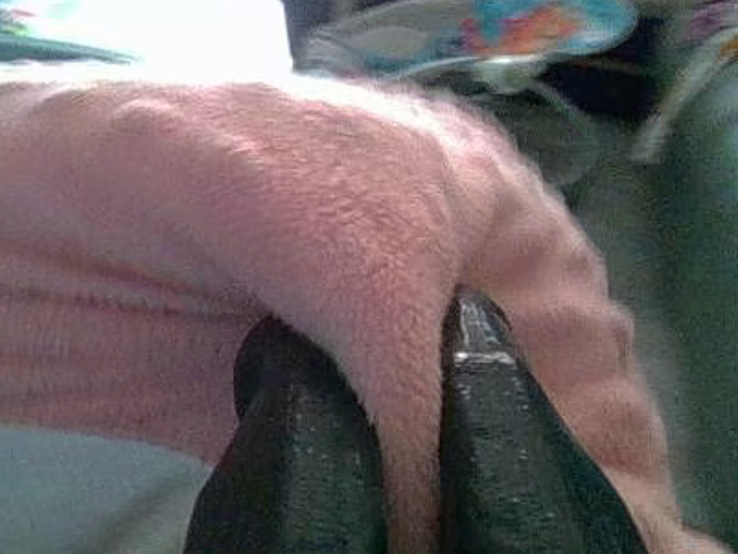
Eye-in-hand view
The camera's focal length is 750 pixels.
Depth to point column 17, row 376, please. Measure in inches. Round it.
It's about 4 in away.
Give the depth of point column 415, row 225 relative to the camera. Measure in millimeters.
Somewhere near 78 mm.
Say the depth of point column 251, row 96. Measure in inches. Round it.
Somewhere near 4 in.
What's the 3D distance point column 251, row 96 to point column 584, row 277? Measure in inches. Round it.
About 3 in.
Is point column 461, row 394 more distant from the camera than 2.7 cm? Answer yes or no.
yes
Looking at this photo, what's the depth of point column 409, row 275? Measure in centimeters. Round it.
The camera is 7 cm from point column 409, row 275.
